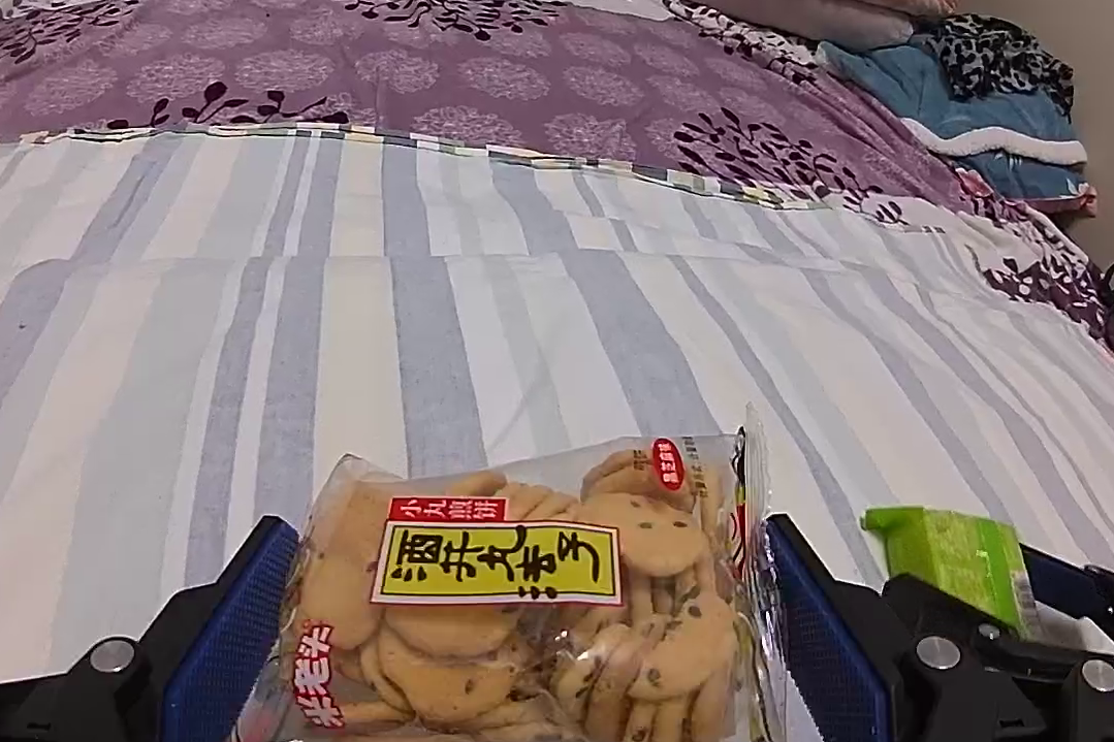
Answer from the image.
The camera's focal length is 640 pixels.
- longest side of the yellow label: 3.9 centimeters
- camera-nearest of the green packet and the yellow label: the yellow label
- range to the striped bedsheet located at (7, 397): 18.4 centimeters
